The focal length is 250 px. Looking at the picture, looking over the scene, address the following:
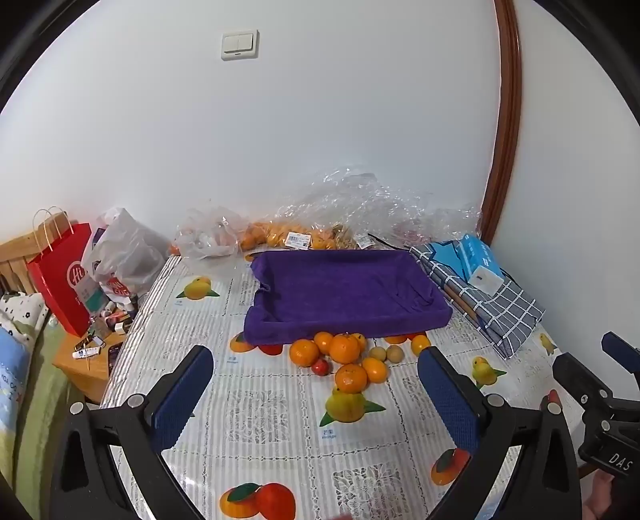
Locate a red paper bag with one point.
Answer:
[64,279]

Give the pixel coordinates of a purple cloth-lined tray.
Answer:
(344, 316)

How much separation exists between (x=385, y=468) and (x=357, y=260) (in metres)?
0.42

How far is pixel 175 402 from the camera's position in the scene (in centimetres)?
6.9

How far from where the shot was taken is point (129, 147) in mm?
457

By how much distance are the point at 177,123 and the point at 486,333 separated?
84.1 centimetres

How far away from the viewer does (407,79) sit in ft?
1.49

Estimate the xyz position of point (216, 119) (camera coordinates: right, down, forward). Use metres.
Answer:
(-0.244, -0.388, 0.474)

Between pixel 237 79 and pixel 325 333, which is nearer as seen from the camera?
pixel 325 333

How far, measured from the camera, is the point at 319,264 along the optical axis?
1.721 feet

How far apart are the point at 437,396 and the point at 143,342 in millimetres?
422

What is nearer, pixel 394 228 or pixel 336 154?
pixel 336 154

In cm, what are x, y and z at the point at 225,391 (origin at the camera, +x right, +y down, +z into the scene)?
(-12.1, 15.2, 28.9)

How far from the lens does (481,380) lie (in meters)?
0.31

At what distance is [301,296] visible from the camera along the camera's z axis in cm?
44.9

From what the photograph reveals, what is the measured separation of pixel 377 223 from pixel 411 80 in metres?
0.42

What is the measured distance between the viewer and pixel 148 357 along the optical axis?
0.31m

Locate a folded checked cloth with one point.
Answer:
(492,304)

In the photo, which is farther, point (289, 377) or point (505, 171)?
point (505, 171)

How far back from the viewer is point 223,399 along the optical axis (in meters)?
0.28

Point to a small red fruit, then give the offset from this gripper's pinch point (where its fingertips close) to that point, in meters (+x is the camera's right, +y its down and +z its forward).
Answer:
(321, 366), offset (0.007, 0.085, 0.185)
